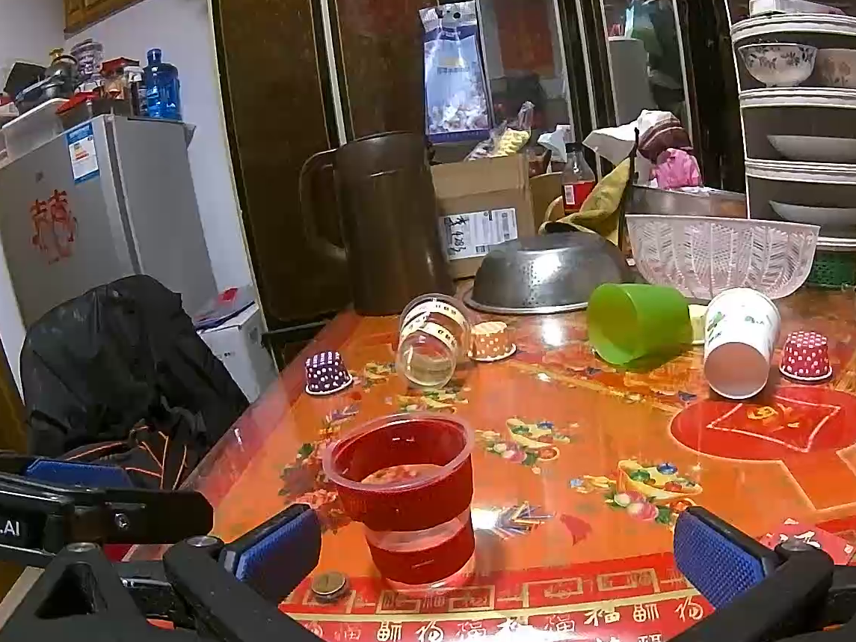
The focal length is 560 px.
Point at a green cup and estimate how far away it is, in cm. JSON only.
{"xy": [637, 324], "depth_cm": 46.6}
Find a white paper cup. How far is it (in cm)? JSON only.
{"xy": [739, 343], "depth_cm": 37.9}
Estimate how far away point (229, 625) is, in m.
0.063
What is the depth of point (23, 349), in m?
0.891
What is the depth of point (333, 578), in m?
0.278
